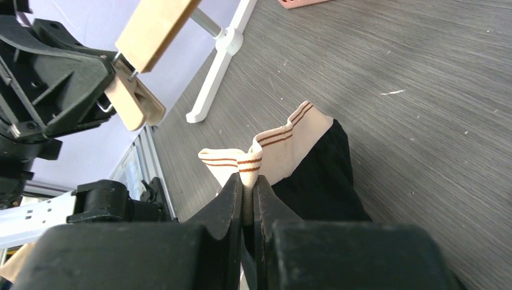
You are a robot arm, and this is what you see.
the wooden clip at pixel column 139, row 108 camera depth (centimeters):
18.2
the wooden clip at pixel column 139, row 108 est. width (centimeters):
2.8
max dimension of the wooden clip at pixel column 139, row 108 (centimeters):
4.1
